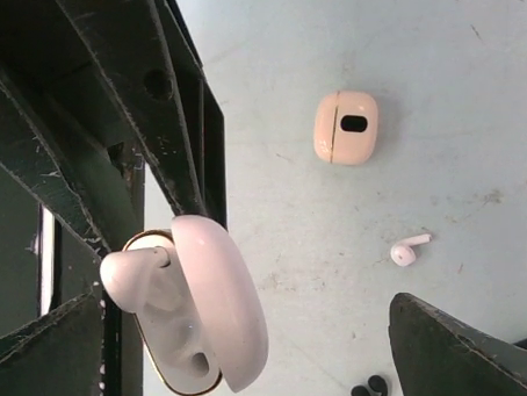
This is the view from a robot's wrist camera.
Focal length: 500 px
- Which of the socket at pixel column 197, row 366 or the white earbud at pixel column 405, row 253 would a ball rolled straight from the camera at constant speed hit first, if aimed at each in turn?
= the socket
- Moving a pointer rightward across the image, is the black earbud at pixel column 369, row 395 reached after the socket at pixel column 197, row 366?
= yes
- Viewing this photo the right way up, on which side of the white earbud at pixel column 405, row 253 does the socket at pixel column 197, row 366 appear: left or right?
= left
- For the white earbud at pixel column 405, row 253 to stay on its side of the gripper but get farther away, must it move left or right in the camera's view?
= right
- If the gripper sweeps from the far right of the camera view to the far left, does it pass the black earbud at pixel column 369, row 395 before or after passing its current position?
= before
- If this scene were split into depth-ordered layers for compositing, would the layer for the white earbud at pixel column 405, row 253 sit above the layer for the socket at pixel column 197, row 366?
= no
